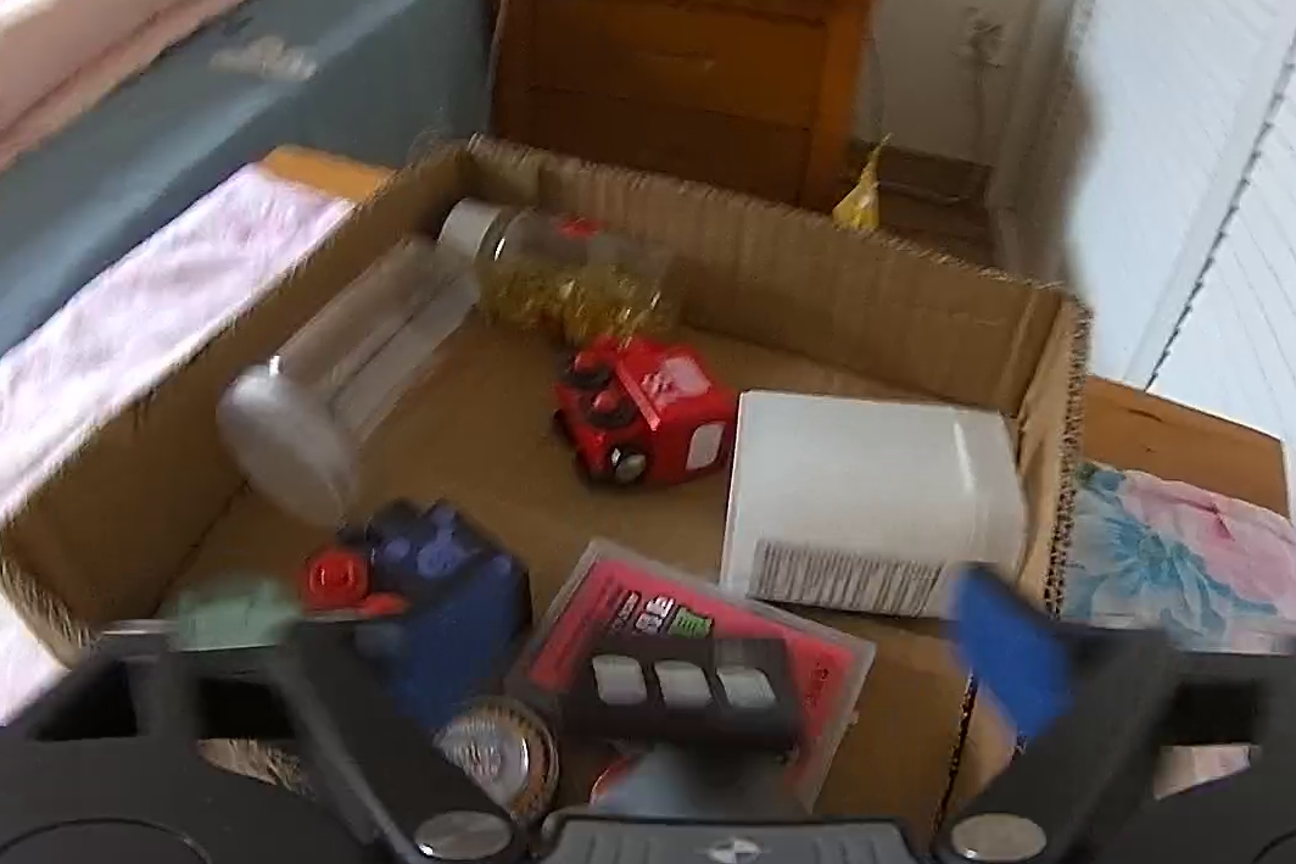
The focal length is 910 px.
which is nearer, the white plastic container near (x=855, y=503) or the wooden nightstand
Should be the white plastic container.
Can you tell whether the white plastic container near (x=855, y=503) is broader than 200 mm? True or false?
false
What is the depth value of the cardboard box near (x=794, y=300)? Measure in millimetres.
Depth: 347 mm.
